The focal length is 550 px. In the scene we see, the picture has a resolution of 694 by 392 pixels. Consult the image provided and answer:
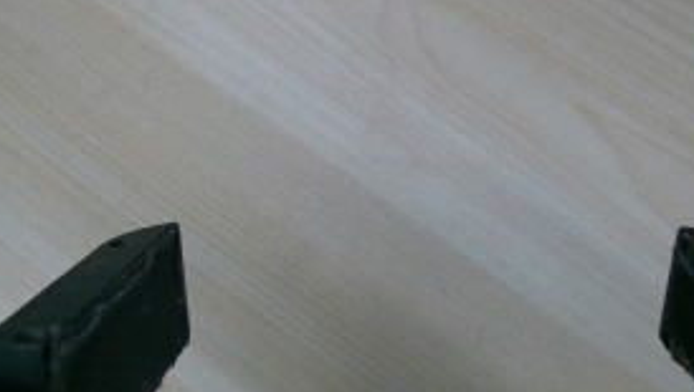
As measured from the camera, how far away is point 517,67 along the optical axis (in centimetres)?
19.7

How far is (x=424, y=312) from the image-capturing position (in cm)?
16.8

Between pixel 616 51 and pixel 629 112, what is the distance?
0.081 feet

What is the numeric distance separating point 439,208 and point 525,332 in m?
0.047

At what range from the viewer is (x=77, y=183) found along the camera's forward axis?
18.0 centimetres

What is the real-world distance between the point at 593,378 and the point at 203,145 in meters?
0.144

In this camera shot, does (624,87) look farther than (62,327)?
Yes

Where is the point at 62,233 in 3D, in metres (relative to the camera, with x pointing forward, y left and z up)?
(0.175, 0.088, -0.012)

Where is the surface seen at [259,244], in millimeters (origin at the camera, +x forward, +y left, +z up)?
(175, 27, -15)

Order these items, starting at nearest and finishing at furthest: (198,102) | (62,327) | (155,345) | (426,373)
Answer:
1. (62,327)
2. (155,345)
3. (426,373)
4. (198,102)

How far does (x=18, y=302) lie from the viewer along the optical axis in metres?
0.168

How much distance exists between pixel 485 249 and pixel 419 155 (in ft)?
0.125

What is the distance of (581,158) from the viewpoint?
186 millimetres

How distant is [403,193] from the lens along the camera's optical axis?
181 millimetres

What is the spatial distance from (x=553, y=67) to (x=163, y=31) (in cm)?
14.0

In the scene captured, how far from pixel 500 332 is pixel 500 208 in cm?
4.0

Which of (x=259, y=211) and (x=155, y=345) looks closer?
(x=155, y=345)

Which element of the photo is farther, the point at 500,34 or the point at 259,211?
the point at 500,34

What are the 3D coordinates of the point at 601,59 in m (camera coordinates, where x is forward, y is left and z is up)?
(0.198, -0.093, 0.050)

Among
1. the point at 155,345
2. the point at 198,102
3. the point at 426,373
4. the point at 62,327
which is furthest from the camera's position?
the point at 198,102

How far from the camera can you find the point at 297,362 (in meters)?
0.163

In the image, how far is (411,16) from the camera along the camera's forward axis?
0.202 meters

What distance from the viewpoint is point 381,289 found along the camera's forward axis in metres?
0.170
